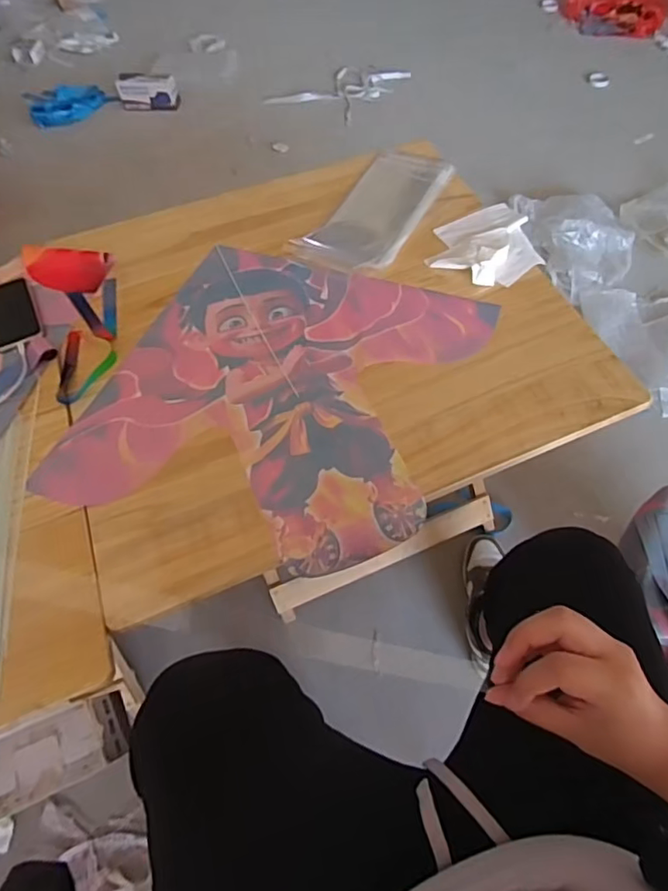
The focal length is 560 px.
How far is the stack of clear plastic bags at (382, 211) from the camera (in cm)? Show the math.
Endpoints: (436, 159), (330, 267)
Real span ≈ 28.4 cm
Apparent span = √((436 − 330)² + (267 − 159)²) = 151 px
Depth = focal length × real span ÷ apparent span = 560 × 28.4 ÷ 151 = 105.3 cm
